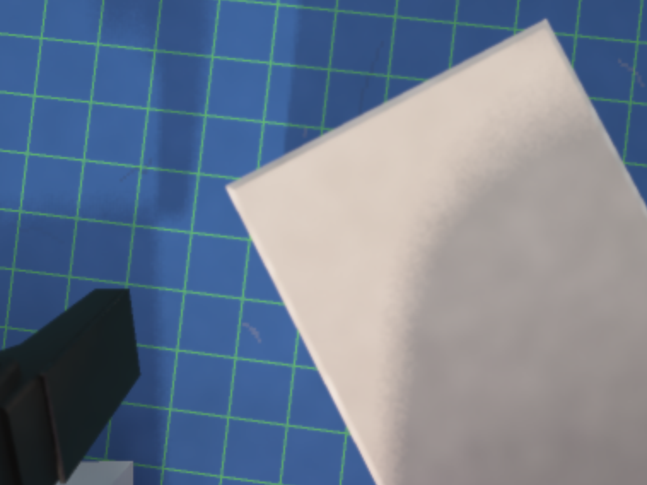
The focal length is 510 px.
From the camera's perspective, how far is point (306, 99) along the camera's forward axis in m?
0.113

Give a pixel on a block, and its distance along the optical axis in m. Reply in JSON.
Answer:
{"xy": [509, 330], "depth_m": 0.072}

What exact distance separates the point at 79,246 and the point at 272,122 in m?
0.052

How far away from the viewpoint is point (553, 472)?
7.4 cm

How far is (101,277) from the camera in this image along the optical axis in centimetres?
12.2

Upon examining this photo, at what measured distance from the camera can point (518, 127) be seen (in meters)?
0.069

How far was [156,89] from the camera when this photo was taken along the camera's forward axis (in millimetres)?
116

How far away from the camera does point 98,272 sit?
122mm

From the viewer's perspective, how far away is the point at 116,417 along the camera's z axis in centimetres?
12.6

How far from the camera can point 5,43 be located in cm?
11.9

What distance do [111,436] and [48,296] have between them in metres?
0.035

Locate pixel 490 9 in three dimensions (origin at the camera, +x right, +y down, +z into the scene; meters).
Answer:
(0.037, -0.051, 0.106)

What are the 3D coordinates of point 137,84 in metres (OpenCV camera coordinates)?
(-0.042, -0.036, 0.116)
